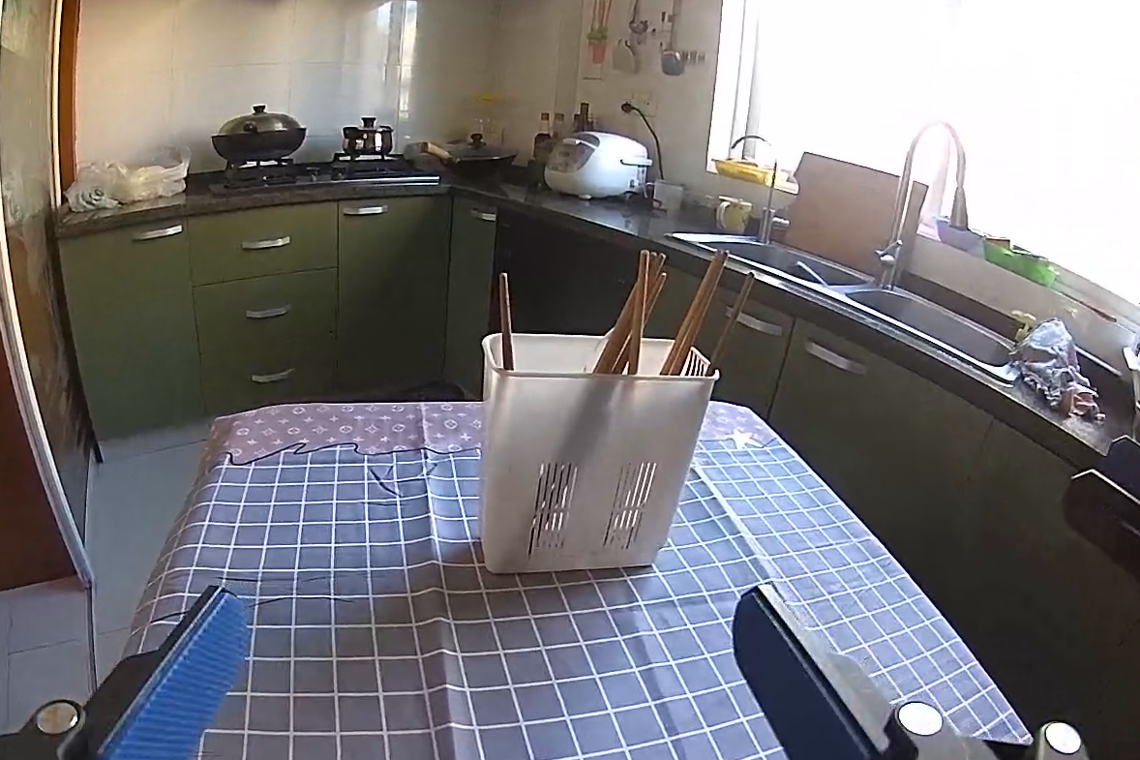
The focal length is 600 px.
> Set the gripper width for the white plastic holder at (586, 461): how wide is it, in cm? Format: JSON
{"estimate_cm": 13.9}
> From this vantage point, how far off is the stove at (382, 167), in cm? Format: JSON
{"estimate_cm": 191.4}
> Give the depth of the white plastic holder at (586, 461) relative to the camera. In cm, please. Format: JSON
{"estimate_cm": 37.0}
